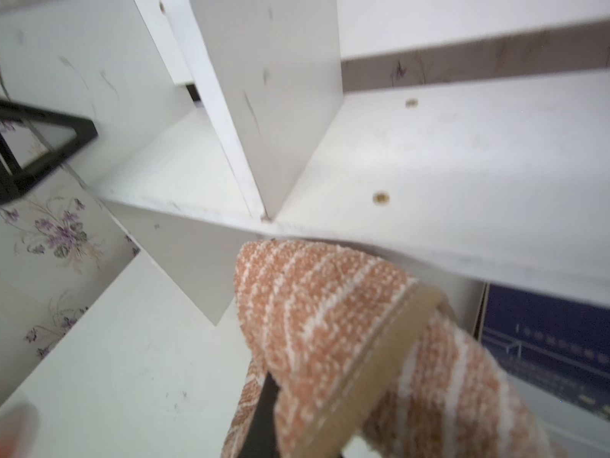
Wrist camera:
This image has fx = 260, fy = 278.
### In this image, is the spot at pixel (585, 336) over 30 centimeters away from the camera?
No

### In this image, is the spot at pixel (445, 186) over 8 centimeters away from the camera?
Yes

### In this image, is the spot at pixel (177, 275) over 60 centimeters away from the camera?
No

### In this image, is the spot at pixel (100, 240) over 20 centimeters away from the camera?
Yes

